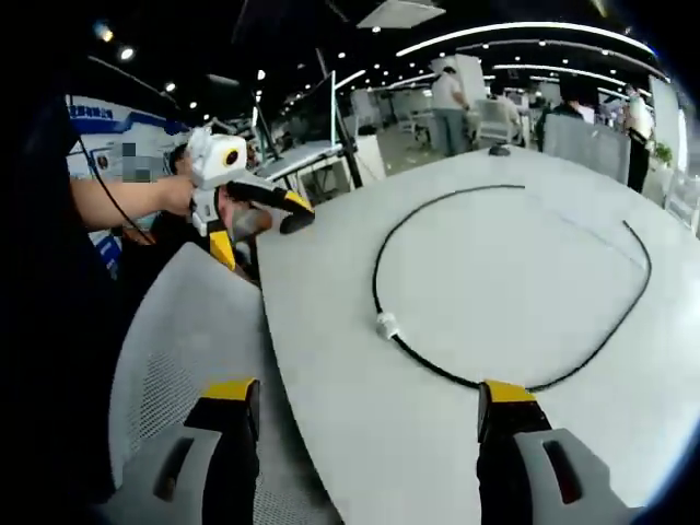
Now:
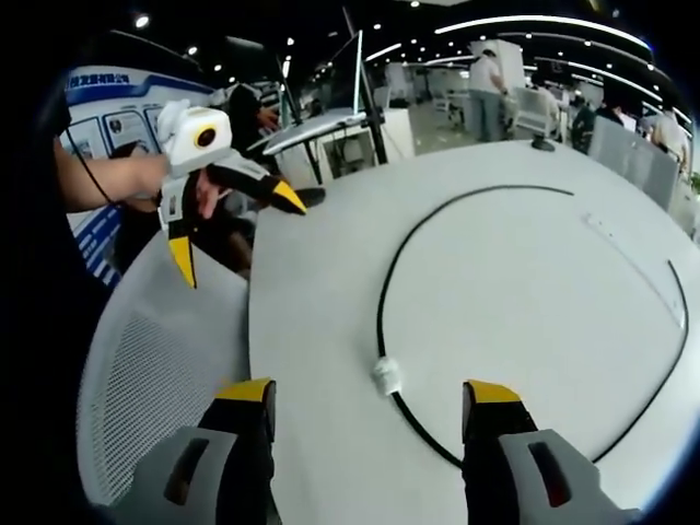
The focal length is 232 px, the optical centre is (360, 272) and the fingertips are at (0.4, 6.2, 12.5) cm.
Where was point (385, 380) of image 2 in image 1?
[385, 327]
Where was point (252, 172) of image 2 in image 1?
[265, 185]
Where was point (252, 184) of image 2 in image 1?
[266, 194]
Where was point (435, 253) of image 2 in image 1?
[413, 247]
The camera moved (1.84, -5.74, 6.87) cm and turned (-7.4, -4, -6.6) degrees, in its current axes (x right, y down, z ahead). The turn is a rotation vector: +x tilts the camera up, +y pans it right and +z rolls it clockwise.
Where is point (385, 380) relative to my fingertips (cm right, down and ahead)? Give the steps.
Match in image 1: (385, 327)
Lens distortion: too large to triangulate
Depth: about 17.9 cm
Right of the camera: about 2.2 cm
Down from the camera: about 9.1 cm
From the fingertips = (right, down, depth) - fingertips = (2.2, 9.1, 17.9) - (0.4, 6.2, 12.5) = (1.8, 2.9, 5.4) cm
Is that point where the fingertips would close? no
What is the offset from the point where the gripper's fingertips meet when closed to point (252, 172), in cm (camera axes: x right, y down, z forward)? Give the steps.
Match in image 1: (265, 185)
Lens distortion: too large to triangulate
Depth: about 23.2 cm
Right of the camera: about -12.7 cm
Down from the camera: about -11.7 cm
From the fingertips = (right, down, depth) - fingertips = (-12.7, -11.7, 23.2) - (0.4, 6.2, 12.5) = (-13.1, -17.9, 10.7) cm
Is that point where the fingertips would close? no
